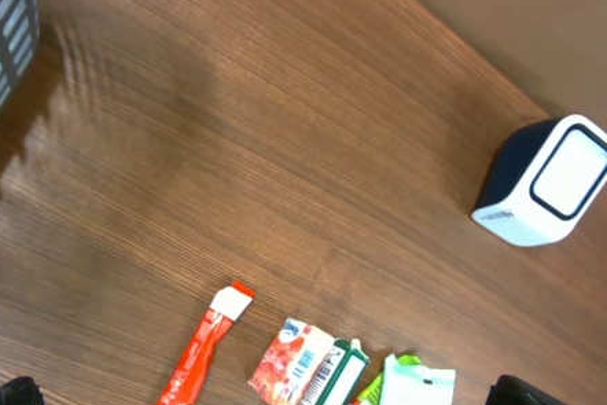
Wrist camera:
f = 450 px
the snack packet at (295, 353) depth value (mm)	371
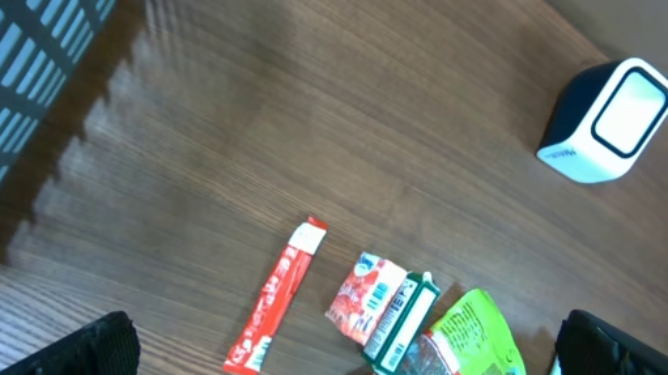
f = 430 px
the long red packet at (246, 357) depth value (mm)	373
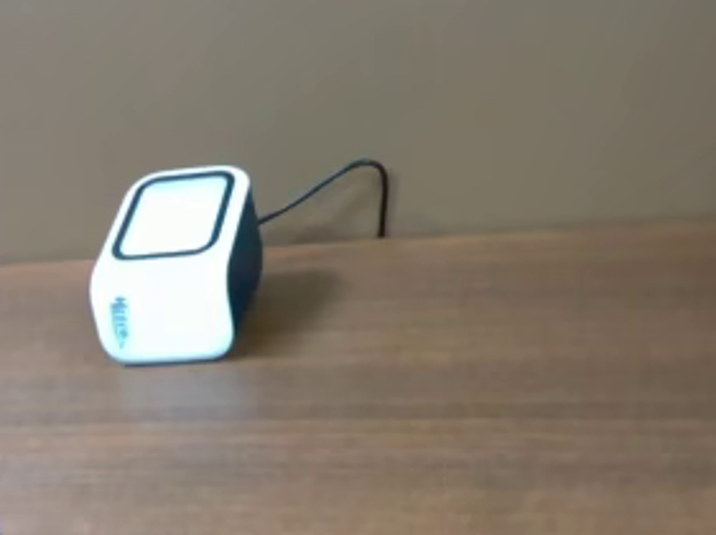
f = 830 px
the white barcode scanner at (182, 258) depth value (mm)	506
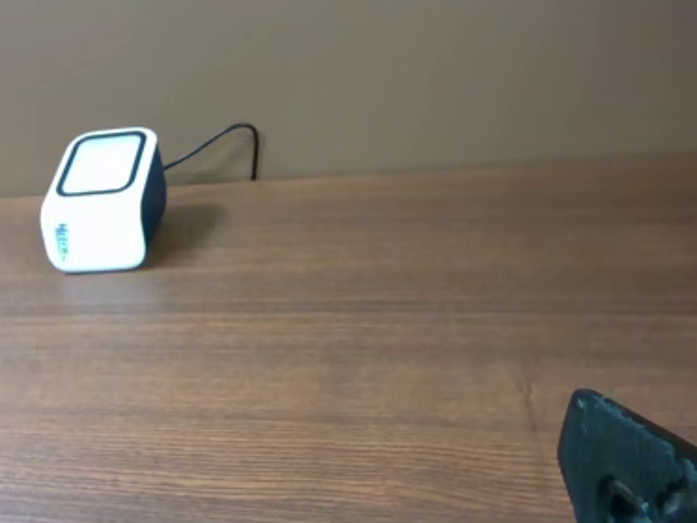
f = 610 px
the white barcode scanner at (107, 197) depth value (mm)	504
